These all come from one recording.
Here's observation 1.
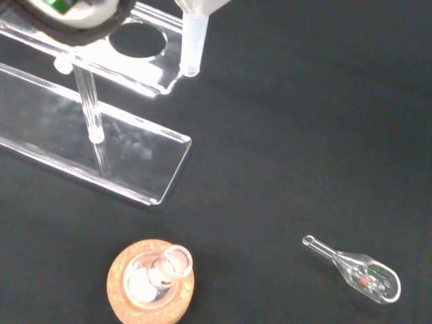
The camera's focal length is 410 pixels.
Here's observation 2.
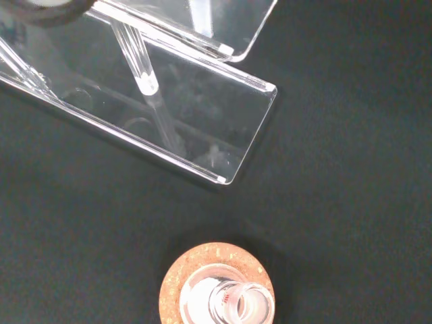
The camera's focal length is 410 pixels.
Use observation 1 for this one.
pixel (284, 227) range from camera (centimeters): 45
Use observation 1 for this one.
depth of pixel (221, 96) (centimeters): 54
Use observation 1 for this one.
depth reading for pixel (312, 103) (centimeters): 55
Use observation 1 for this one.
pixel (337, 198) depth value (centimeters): 48
